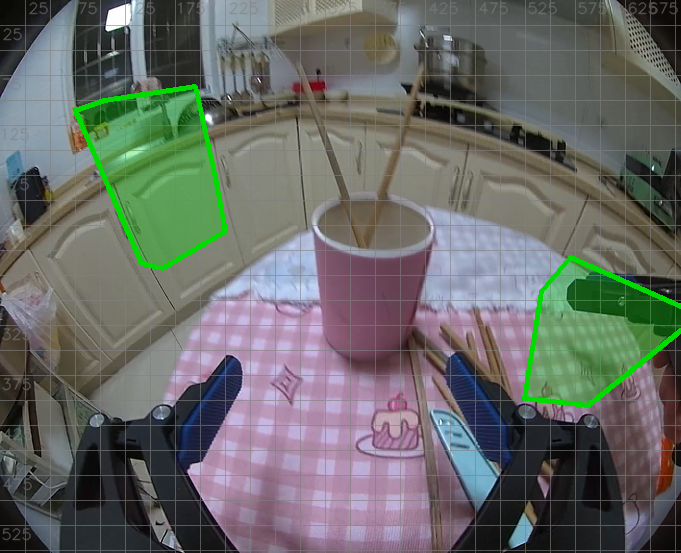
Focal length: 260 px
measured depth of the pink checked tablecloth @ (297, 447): 157 millimeters
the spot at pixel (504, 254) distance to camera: 312 millimeters
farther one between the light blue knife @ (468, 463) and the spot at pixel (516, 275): the spot at pixel (516, 275)
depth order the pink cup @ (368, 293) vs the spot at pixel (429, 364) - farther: the spot at pixel (429, 364)
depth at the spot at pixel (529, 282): 269 millimeters
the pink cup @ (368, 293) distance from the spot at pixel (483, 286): 180 millimeters
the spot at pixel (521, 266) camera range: 292 millimeters
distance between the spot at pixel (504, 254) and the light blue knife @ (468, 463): 278 millimeters
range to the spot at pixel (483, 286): 266 millimeters
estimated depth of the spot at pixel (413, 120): 723 millimeters
